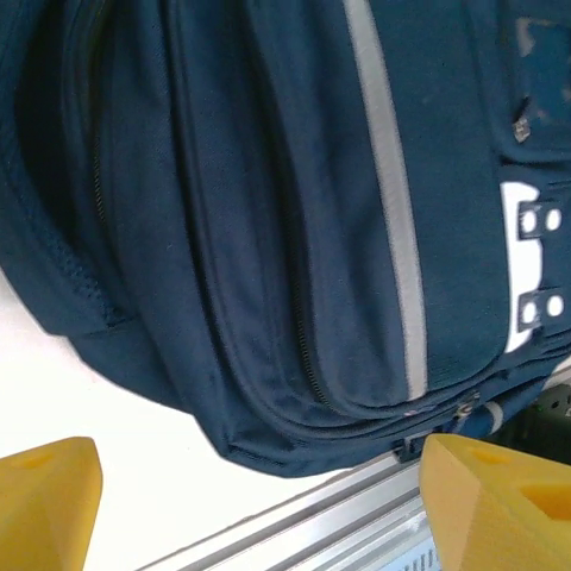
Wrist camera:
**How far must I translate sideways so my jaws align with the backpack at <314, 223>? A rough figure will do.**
right by 22 millimetres

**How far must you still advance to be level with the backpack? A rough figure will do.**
111 millimetres

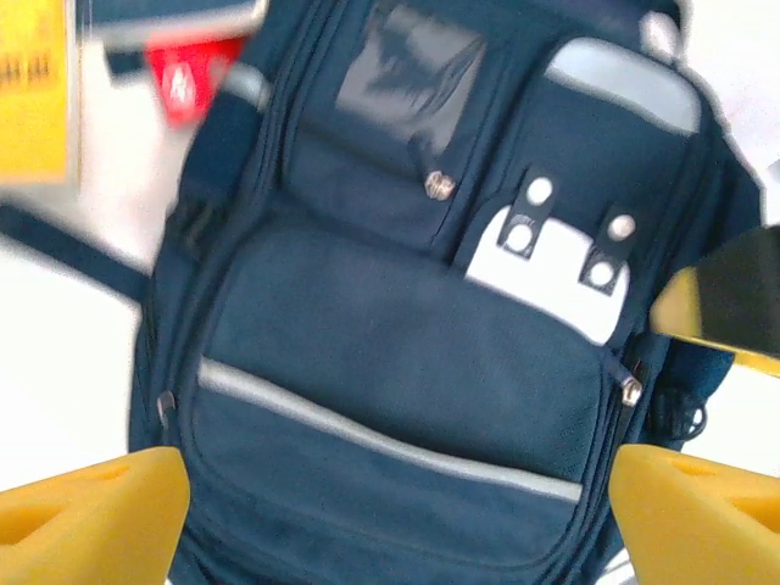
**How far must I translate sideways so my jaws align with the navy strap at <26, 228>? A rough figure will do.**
left by 236 millimetres

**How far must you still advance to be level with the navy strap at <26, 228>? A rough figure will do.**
216 millimetres

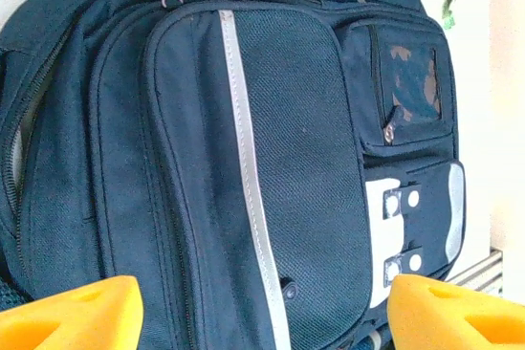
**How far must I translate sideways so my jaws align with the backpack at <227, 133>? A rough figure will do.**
left by 21 millimetres

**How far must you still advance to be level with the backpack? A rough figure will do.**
129 millimetres

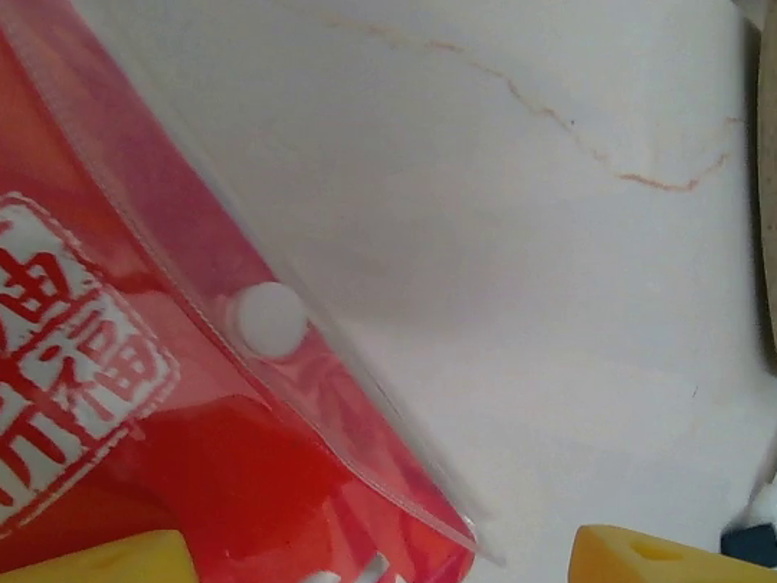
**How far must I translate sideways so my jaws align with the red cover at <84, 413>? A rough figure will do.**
left by 42 millimetres

